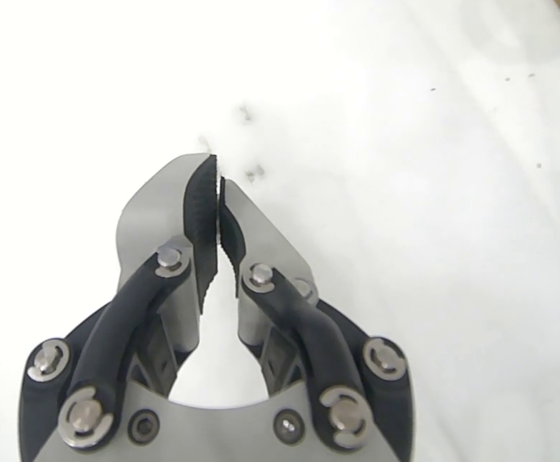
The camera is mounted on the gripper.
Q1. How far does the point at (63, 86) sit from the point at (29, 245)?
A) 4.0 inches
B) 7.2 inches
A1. A

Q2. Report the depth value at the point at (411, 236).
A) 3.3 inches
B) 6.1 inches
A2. B

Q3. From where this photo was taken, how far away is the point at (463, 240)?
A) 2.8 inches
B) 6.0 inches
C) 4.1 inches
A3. B

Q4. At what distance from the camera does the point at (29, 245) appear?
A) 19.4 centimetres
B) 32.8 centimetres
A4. A

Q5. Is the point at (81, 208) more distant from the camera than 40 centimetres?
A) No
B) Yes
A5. A

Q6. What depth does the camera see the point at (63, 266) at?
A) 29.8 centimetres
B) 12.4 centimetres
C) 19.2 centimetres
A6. C

